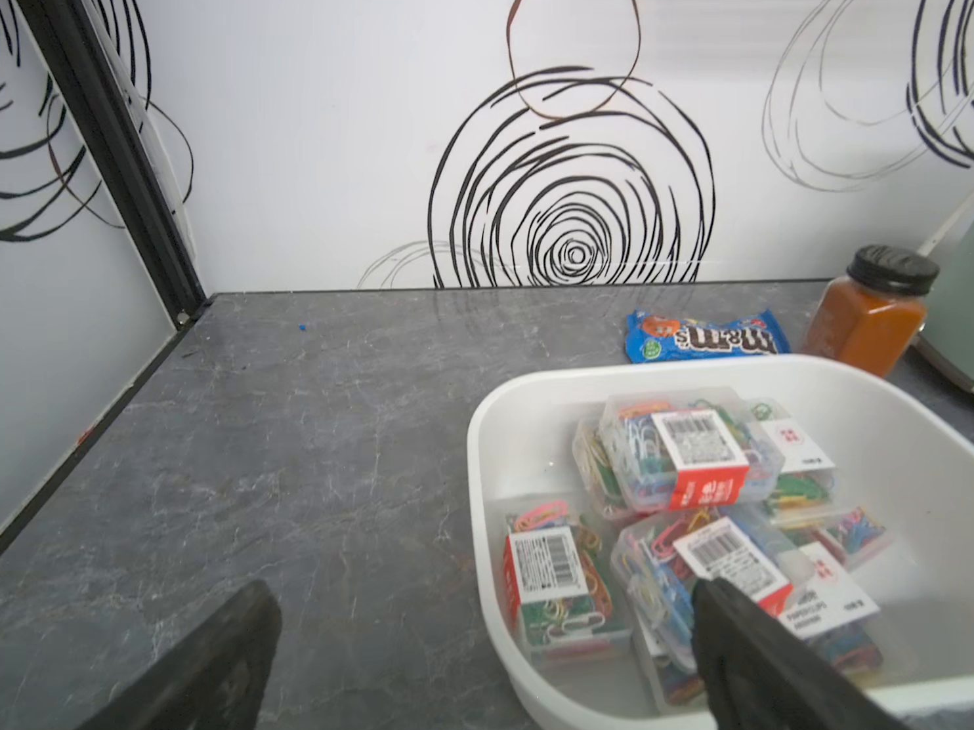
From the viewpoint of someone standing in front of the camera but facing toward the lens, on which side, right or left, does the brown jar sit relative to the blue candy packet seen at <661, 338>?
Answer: left
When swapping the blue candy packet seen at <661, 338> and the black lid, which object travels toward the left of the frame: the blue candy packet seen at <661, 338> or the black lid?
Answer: the black lid
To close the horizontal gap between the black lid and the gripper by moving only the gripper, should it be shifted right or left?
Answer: right
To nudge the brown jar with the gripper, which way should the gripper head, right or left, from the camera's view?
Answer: right
